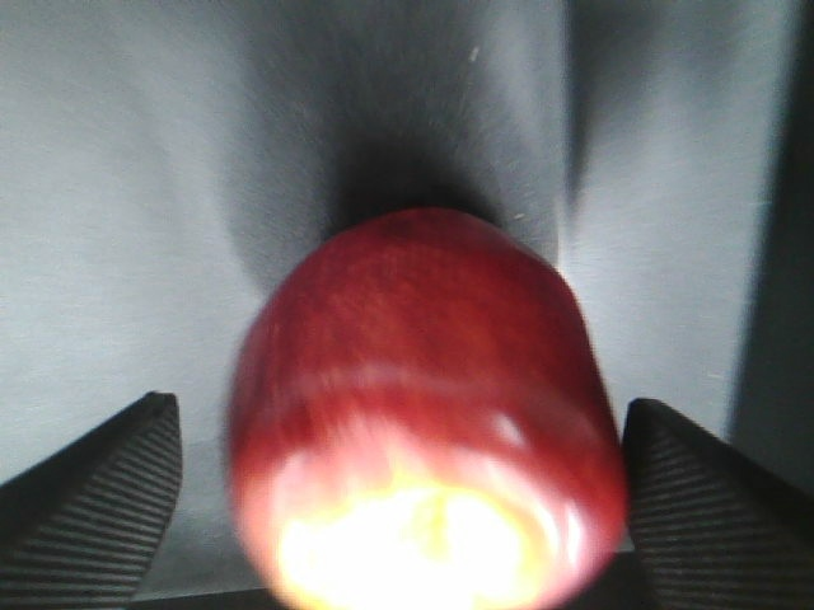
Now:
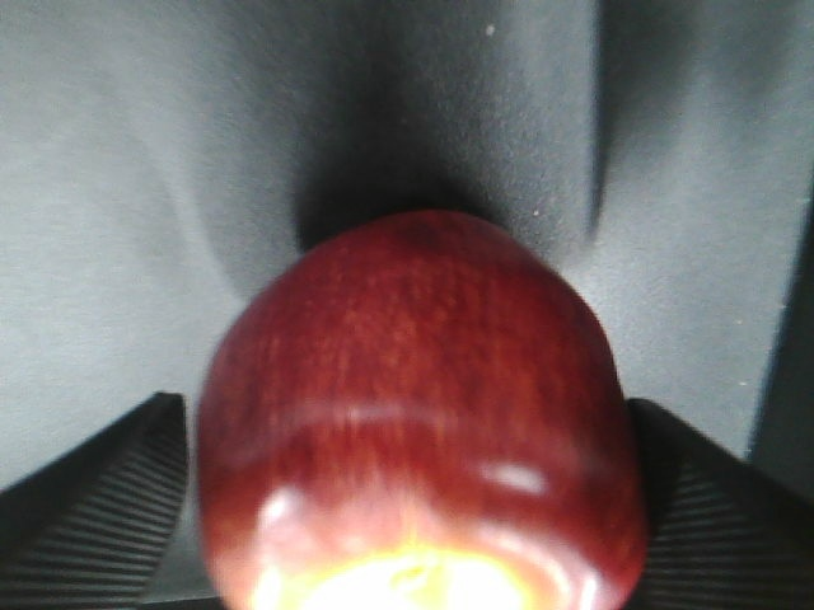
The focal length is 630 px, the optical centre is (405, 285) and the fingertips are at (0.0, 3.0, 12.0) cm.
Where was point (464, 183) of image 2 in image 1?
[455, 188]
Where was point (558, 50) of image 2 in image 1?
[536, 70]
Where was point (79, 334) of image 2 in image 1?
[104, 330]
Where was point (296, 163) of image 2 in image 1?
[305, 172]
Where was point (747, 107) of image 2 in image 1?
[709, 113]
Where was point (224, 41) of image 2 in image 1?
[242, 63]
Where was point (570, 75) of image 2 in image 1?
[546, 92]
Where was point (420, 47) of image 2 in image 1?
[413, 70]
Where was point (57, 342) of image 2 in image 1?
[83, 337]
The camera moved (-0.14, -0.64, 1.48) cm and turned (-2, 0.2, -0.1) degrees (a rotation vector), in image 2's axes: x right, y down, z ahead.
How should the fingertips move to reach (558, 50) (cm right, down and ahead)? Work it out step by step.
In image 1: (536, 70)
Lens distortion: small
With the camera's turn undone = (536, 70) rotated by (2, -0.2, 0.1) degrees = (536, 46)
Shift in x = 536 - 558 = -22 px
Pixels from centre = 536 - 405 = 131 px
Depth = (focal length × move right - pixels from centre × move ahead) / shift = (630 × (-0.14) - 131 × 1.48) / (-22) = (-88.2 - 193.88) / (-22) = -282.08 / (-22) = 12.8 cm
Right of the camera = (x - centre x) × depth / focal length = (558 - 405) × 12.8 / 630 = 3.1 cm
Down from the camera = (y - centre y) × depth / focal length = (50 - 285) × 12.8 / 630 = -4.8 cm
Offset = (right, down, depth) - fingertips = (3.1, -4.8, 12.8) - (0.0, 3.0, 12.0) = (3.1, -7.8, 0.8) cm
Between the fingers? no
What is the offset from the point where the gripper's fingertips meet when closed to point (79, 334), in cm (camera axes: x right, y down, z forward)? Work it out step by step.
In image 1: (104, 330)
Lens distortion: small
With the camera's turn undone = (104, 330) rotated by (2, -0.2, 0.1) degrees = (102, 307)
Shift in y = 307 - 334 = -27 px
Pixels from centre = 307 - 285 = 22 px
Depth = (focal length × move down - pixels from centre × move ahead) / shift = (630 × (-0.64) - 22 × 1.48) / (-27) = (-403.2 - 32.56) / (-27) = -435.76 / (-27) = 16.1 cm
Right of the camera = (x - centre x) × depth / focal length = (79 - 405) × 16.1 / 630 = -8.3 cm
Down from the camera = (y - centre y) × depth / focal length = (334 - 285) × 16.1 / 630 = 1.3 cm
Offset = (right, down, depth) - fingertips = (-8.3, 1.3, 16.1) - (0.0, 3.0, 12.0) = (-8.3, -1.7, 4.1) cm
Between the fingers? no
